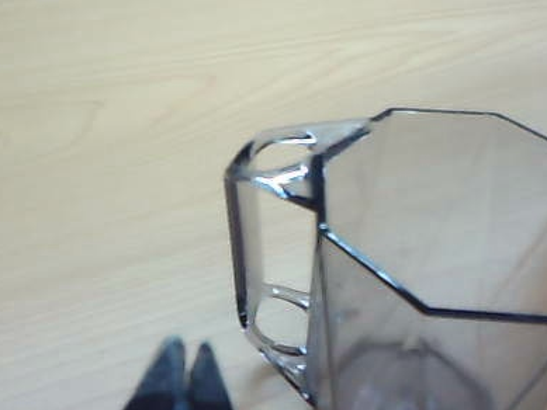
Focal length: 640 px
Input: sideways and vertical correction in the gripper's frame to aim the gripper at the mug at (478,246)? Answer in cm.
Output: 8 cm to the right, then 6 cm down
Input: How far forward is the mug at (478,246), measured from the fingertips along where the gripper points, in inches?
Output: 4 in
